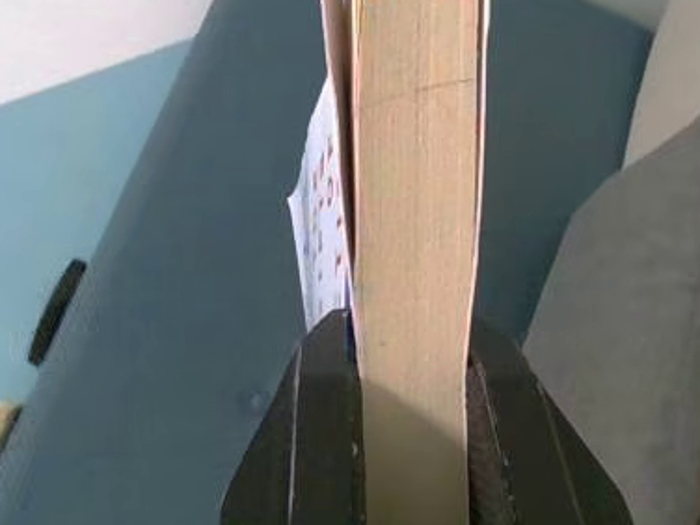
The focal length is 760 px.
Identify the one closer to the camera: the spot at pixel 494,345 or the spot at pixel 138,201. the spot at pixel 494,345
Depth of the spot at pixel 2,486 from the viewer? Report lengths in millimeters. 706 mm
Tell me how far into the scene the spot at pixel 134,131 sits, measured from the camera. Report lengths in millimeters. 905 mm
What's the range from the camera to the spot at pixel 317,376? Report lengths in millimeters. 87 mm
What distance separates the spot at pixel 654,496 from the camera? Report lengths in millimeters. 543 mm
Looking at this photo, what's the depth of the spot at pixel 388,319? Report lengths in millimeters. 87 mm
